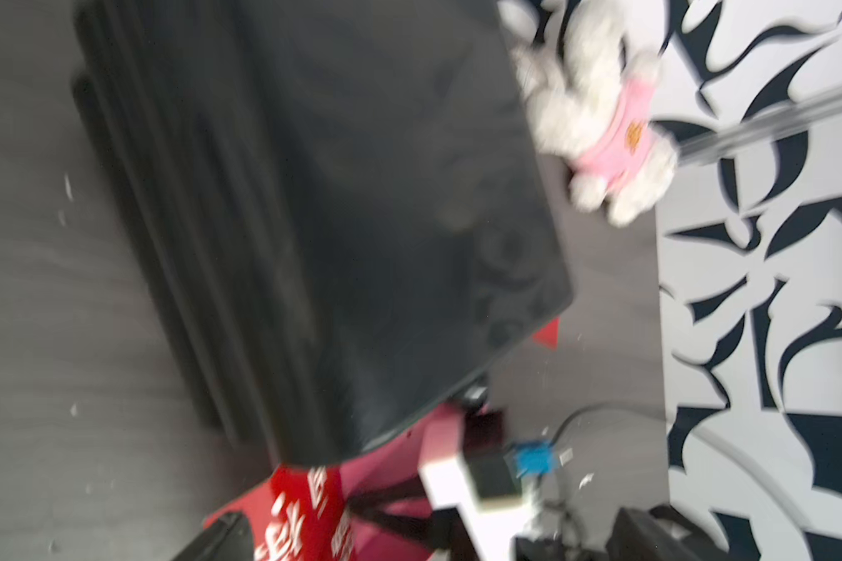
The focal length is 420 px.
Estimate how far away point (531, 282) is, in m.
0.22
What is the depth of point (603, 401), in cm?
61.3
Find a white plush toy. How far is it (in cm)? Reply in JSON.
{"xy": [586, 100], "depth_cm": 54.7}
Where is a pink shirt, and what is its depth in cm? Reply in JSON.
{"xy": [615, 158], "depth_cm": 58.3}
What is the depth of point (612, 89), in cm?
54.0
